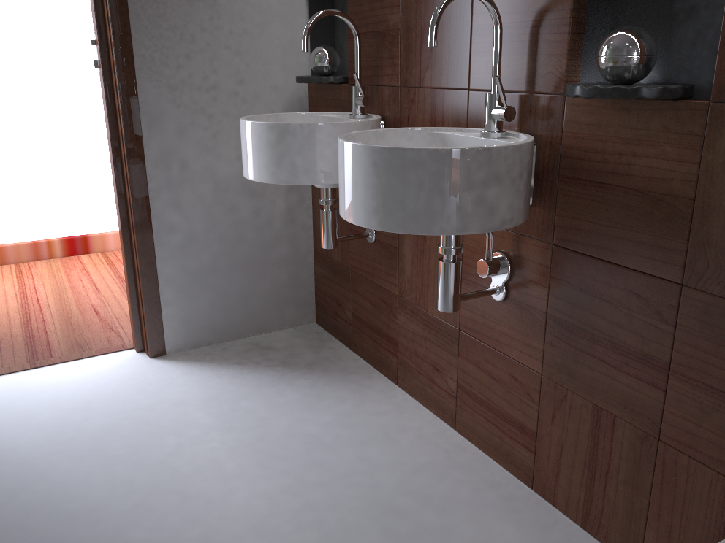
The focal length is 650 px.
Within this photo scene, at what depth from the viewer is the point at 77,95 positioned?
135 inches

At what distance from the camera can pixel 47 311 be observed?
281cm

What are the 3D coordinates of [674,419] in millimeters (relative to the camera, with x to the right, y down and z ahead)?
(585, 277, 1212)

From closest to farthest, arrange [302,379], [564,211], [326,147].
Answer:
[564,211], [326,147], [302,379]

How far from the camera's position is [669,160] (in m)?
1.14

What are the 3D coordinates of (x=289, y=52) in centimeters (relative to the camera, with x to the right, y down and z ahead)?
(-26, -78, 231)

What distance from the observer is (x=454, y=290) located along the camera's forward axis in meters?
1.49

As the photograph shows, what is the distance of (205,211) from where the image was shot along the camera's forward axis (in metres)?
2.31

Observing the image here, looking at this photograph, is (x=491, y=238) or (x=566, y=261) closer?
(x=566, y=261)

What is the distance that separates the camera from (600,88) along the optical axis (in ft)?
3.66

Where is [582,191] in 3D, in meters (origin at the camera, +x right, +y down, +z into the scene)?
(0.45, -0.16, 1.32)

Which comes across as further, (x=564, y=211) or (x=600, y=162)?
(x=564, y=211)

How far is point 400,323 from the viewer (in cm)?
206

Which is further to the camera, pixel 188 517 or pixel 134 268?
pixel 134 268

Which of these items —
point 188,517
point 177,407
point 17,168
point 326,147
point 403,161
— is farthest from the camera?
point 17,168

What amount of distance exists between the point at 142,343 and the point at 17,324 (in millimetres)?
656

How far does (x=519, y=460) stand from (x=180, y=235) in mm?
1371

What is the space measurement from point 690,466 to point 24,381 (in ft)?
6.60

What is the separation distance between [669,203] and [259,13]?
1.59 metres

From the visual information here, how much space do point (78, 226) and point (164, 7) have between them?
190 cm

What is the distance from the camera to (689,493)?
3.97 feet

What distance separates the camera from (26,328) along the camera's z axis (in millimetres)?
2623

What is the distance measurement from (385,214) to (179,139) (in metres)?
1.20
